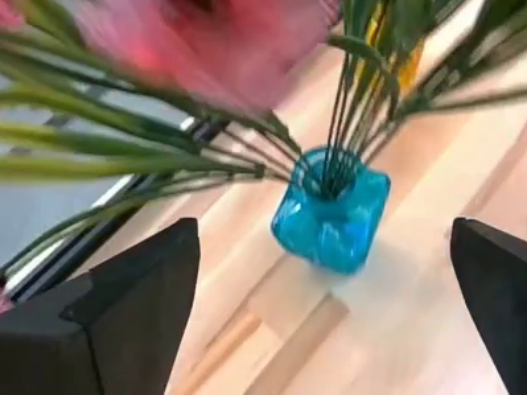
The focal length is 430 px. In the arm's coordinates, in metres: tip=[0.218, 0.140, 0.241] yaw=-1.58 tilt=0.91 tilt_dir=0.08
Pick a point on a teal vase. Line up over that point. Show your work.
Teal vase: at (321, 225)
Going straight down, the gripper lands at: (344, 362)
Error right in the image ≈ -0.009 m
Error up in the image ≈ 0.068 m
Image right, in the arm's axes = (cos(yaw), sin(yaw)) = (cos(-1.58), sin(-1.58)) = (-0.009, -1.000)
Image up, in the arm's axes = (-sin(yaw), cos(yaw)) = (1.000, -0.009)
Move = error right × image right + error up × image up = -0.009 × (-0.009, -1.000) + 0.068 × (1.000, -0.009) = (0.068, 0.008) m
Goal = tip + move = (0.218, 0.140) + (0.068, 0.008) = (0.286, 0.148) m
Length of the move = √(0.068² + 0.008²) = 0.068 m
Lined up to begin with (within 0.02 m)? 0.068 ≥ 0.02, so no
